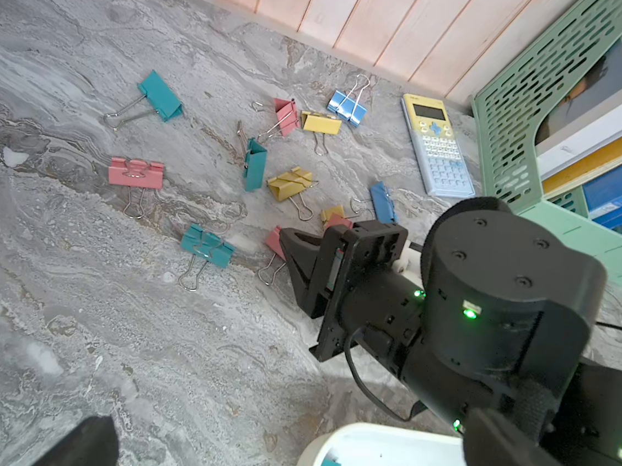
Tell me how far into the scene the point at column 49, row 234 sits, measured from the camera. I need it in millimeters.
Approximately 321 mm
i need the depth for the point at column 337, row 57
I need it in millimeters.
Approximately 568 mm
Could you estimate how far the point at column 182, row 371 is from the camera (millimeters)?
Approximately 327 mm
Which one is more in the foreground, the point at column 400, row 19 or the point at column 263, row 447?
The point at column 263, row 447
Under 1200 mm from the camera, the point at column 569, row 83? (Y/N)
Y
